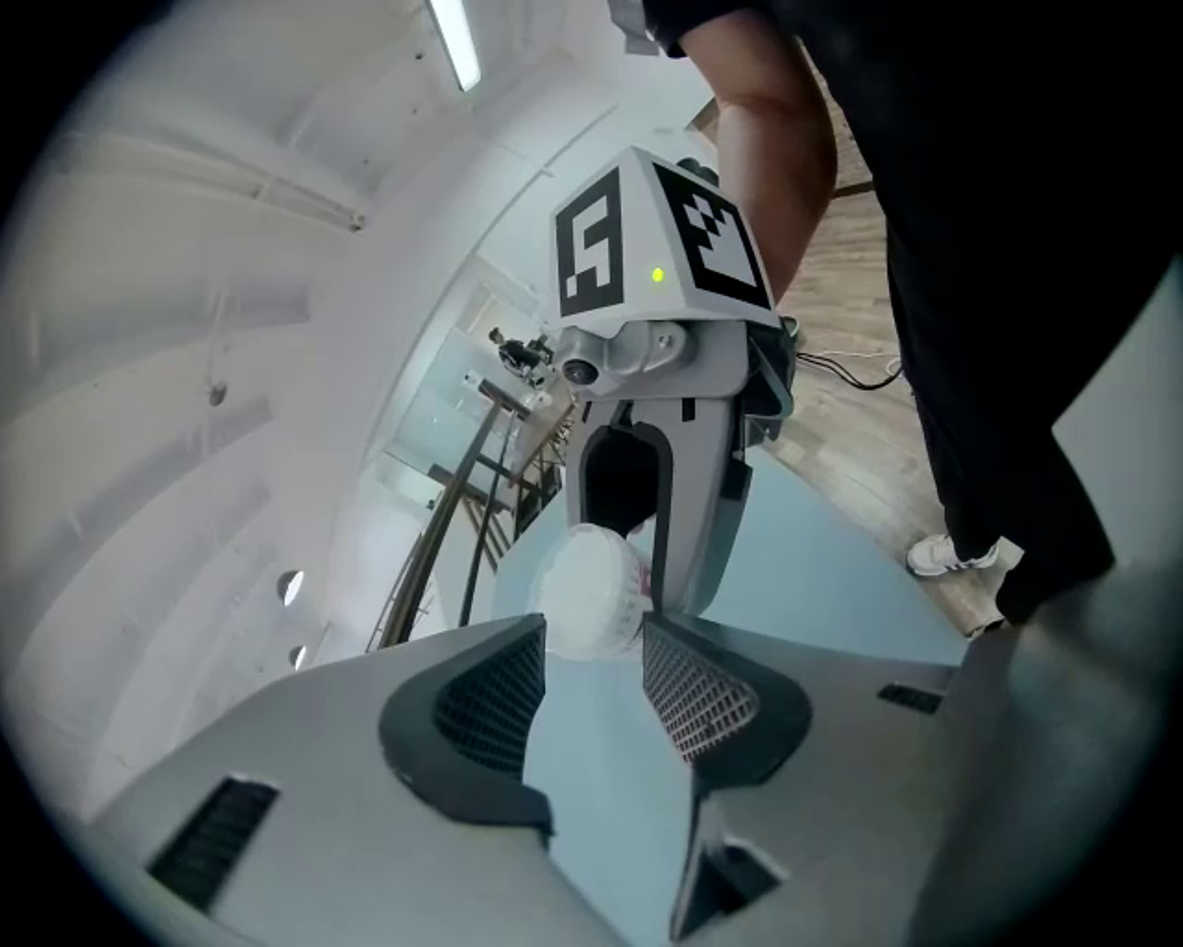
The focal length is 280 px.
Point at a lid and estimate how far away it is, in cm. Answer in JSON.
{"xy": [594, 589], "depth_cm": 10.7}
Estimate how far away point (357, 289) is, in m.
2.233
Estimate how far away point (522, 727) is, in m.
0.066
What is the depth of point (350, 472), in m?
3.291
